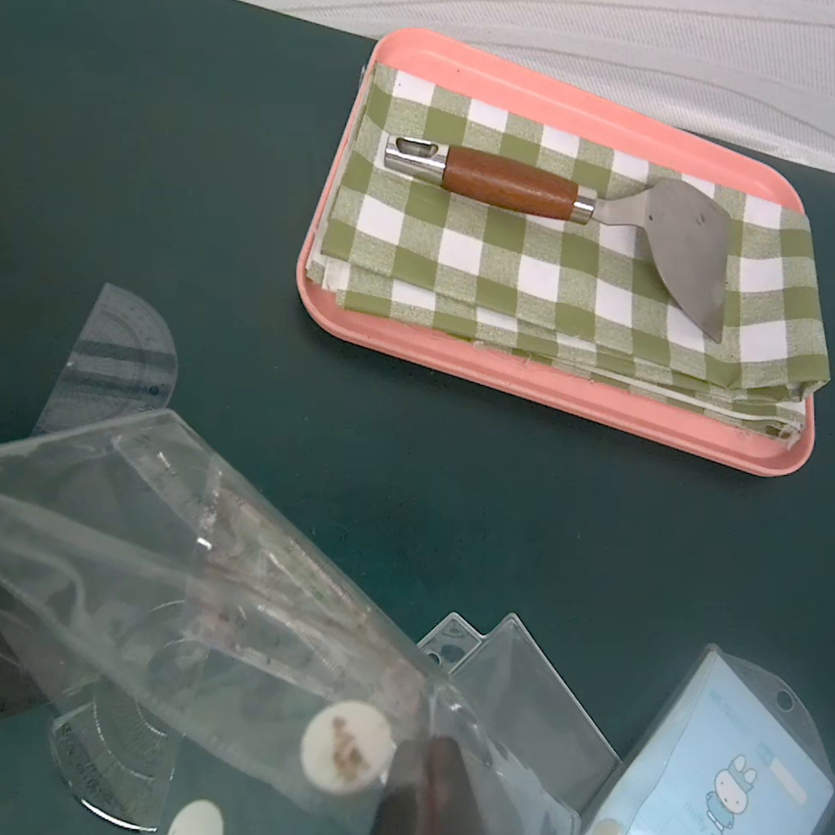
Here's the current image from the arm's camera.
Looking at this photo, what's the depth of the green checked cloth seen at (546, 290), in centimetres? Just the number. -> 34
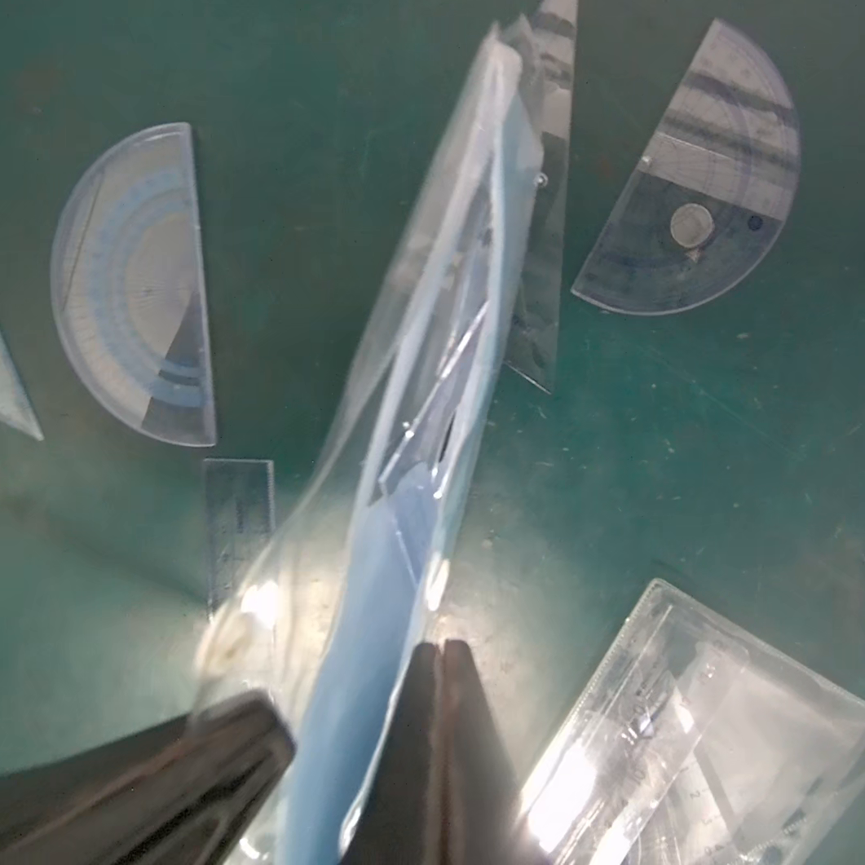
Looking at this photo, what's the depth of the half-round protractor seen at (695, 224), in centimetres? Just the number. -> 18
